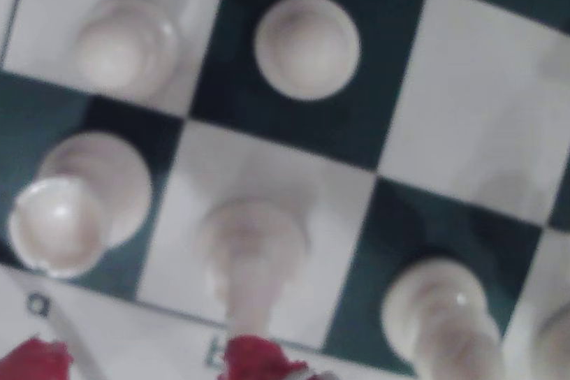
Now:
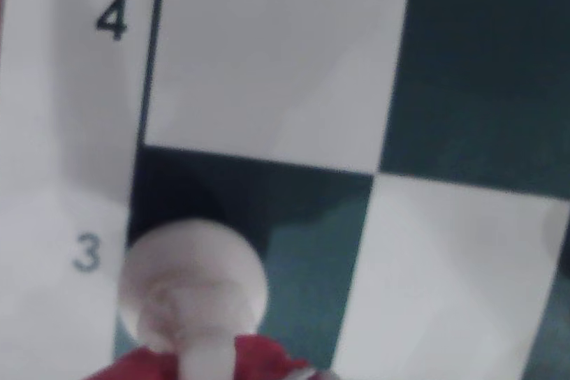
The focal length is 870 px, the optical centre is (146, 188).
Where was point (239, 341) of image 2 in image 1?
on the gripper
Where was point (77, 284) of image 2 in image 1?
out of view
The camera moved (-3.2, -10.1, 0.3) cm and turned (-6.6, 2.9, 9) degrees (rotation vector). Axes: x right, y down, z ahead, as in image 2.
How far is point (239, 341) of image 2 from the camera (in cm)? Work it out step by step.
Same point in image 1: it moves with the camera, so can't triangulate
Estimated depth ≈ 11.3 cm
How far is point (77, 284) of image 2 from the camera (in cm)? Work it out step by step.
Same point in image 1: out of view, so can't triangulate
Estimated depth ≈ 14.0 cm
